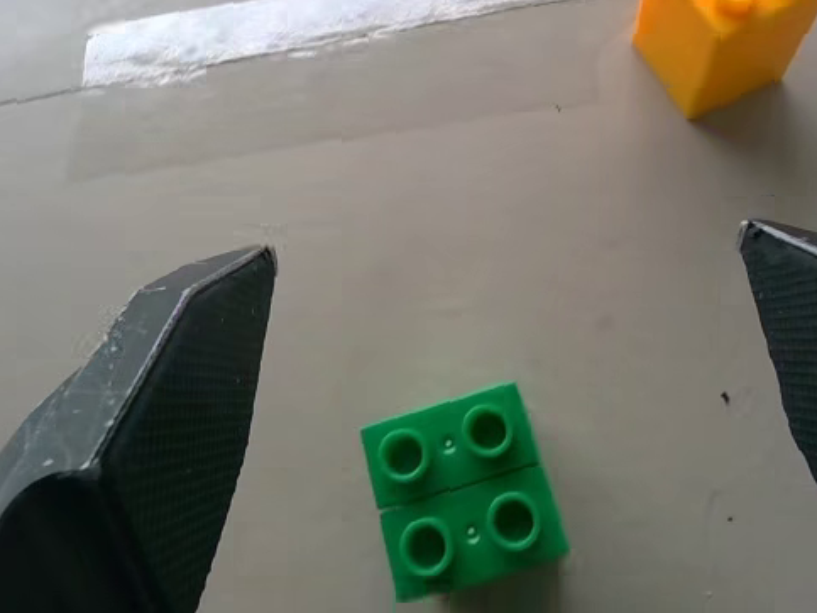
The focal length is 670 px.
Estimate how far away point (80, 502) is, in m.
0.057
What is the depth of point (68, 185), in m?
0.191
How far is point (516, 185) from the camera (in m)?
0.176
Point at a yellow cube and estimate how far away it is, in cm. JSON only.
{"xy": [733, 4], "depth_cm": 15.1}
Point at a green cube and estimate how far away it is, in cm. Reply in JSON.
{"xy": [462, 478], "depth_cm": 12.4}
